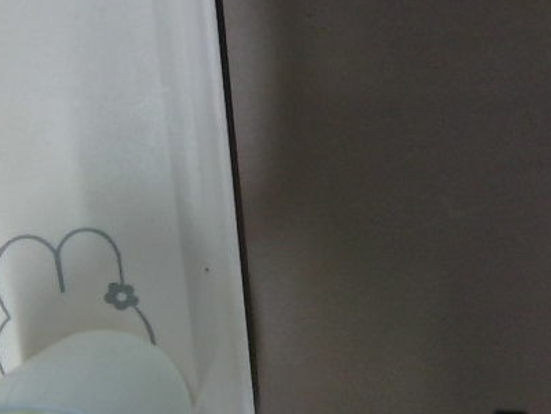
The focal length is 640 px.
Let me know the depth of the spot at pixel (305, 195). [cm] Close to 20.6 cm.
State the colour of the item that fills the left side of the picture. The item on the left side is white.
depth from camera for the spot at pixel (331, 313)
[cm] Roughly 21.7 cm.
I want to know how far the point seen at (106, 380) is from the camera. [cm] The camera is 17.8 cm from the point seen at (106, 380).
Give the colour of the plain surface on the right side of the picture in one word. Brown
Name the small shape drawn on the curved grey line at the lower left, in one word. Flower
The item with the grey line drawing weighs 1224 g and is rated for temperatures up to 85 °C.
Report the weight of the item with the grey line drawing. The item with the grey line drawing weighs 1224 g.
